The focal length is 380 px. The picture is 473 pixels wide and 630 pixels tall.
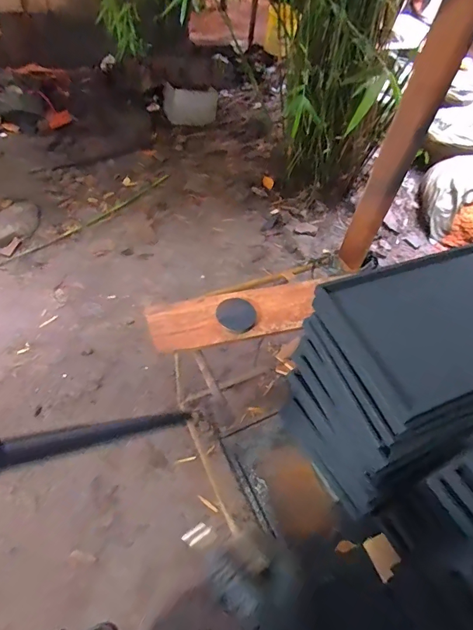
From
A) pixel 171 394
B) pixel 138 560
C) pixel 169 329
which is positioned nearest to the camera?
pixel 169 329

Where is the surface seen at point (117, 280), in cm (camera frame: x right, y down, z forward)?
(-72.0, -20.7, 230.0)

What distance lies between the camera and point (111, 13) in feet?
6.652

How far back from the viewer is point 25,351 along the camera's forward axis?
1898 mm

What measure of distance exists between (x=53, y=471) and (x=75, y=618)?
489 mm

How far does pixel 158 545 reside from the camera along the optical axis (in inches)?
54.98

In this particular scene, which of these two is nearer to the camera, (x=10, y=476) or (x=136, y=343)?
(x=10, y=476)

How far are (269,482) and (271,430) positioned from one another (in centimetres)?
11.6

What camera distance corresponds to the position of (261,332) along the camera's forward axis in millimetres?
1000

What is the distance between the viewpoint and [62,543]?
1.393m

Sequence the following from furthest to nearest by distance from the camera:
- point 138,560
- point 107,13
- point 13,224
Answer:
point 13,224 > point 107,13 > point 138,560

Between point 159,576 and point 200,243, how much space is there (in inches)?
72.36

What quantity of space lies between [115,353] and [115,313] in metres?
0.234

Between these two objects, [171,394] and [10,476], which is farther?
[171,394]

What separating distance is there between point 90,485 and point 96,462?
0.084 meters

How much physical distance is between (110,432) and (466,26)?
2.861 ft

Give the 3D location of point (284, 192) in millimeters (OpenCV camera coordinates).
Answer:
(354, -902, 2787)

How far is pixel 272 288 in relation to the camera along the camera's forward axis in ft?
3.713

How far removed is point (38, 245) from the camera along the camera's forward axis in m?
2.445

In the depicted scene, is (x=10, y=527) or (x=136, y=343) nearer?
(x=10, y=527)

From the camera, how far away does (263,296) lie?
3.598 feet

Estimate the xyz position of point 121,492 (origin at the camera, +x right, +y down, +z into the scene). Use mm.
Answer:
(-449, 693, 1485)

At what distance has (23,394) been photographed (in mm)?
1764
